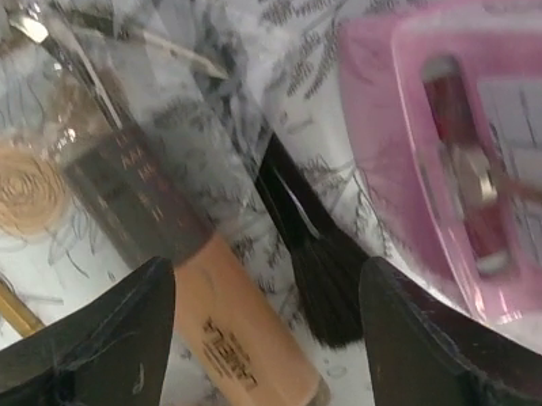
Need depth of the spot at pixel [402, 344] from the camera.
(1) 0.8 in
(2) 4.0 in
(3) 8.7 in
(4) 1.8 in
2

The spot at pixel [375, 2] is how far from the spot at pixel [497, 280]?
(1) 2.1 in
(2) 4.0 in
2

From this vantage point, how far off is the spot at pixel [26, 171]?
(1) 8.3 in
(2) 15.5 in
1

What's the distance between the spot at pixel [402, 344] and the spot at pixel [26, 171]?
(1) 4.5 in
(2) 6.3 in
2

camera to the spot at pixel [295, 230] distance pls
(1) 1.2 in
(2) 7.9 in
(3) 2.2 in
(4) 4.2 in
2

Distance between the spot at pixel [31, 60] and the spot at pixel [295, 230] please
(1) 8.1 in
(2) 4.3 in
2

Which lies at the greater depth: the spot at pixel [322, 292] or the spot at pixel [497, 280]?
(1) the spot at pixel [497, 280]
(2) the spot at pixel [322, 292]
2

